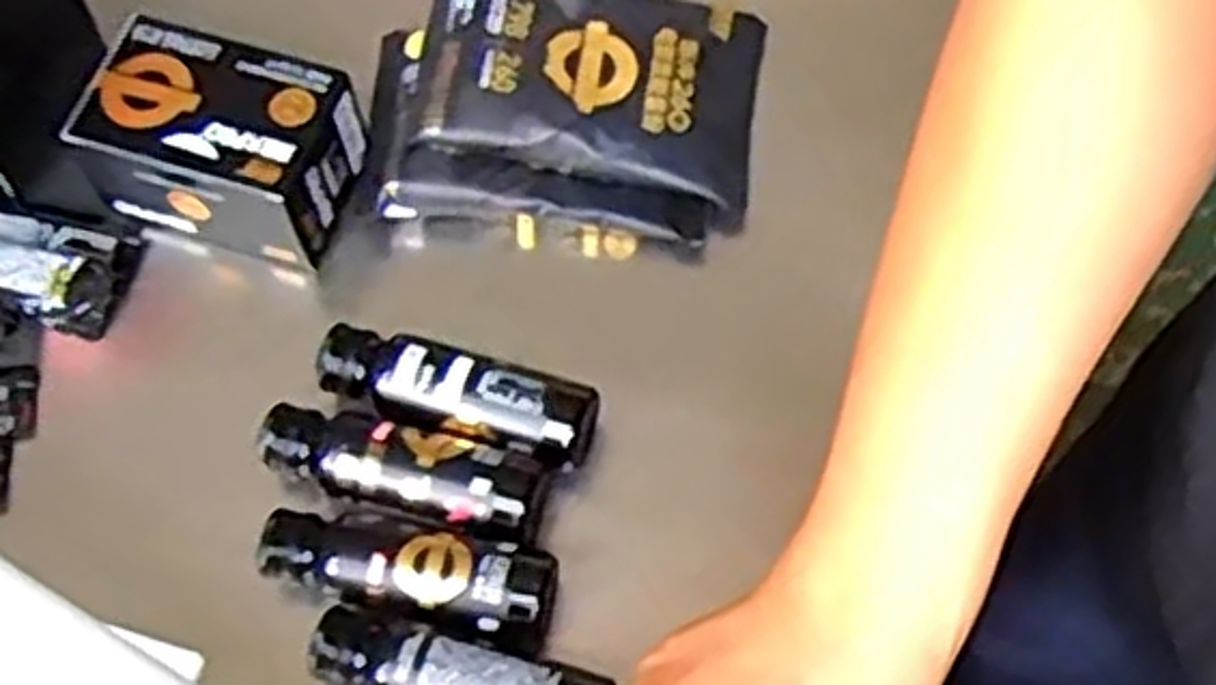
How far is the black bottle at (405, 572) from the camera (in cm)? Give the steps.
Edges: (262, 526), (553, 608)
True size ~ 11.2 cm
Size in pixels = sqrt((553 - 262)**2 + (608 - 526)**2) = 302 px
Focal length ~ 1360 px
Depth = focal length * true size / size in pixels = 1360 * 11.2 / 302 = 50.4 cm
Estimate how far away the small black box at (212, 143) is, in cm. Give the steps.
Edges: (73, 105), (355, 186)
True size ~ 12.2 cm
Size in pixels = sqrt((355 - 73)**2 + (186 - 105)**2) = 293 px
Depth = focal length * true size / size in pixels = 1360 * 12.2 / 293 = 56.6 cm
